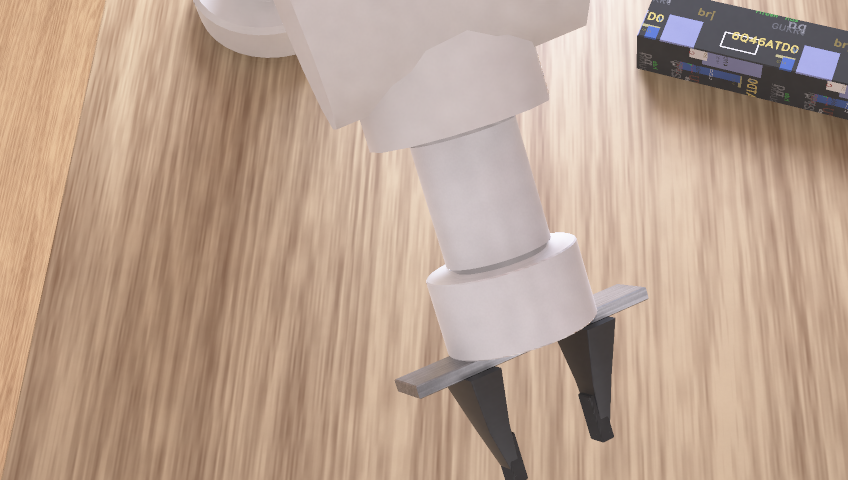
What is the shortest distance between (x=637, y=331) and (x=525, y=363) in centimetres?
7.5

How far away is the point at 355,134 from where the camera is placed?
0.966 metres

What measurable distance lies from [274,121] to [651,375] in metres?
0.339

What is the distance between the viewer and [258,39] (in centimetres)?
98.9

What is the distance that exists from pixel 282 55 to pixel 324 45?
509 mm

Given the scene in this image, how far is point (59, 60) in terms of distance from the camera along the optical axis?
222.6 centimetres

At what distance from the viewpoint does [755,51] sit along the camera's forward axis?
90.9cm

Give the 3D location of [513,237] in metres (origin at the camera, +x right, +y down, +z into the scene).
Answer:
(0.037, -0.001, 0.552)

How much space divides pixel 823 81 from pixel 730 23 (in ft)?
0.254

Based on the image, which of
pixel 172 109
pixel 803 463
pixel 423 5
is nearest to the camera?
pixel 423 5

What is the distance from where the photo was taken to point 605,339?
583mm

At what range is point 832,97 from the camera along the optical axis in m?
0.903

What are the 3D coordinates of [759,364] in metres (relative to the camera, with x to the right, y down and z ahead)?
(0.211, 0.078, 0.835)

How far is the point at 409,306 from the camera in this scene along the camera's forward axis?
0.888m

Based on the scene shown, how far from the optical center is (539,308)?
0.547 m

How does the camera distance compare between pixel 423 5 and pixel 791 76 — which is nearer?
pixel 423 5

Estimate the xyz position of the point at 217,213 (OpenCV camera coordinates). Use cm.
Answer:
(-14.7, -1.9, 94.7)

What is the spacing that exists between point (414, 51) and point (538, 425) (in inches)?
14.76

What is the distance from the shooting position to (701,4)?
0.935 metres

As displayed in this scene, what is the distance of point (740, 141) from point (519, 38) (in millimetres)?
422

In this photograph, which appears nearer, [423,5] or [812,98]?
[423,5]

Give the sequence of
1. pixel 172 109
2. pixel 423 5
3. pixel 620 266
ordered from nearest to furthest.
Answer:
pixel 423 5 < pixel 620 266 < pixel 172 109
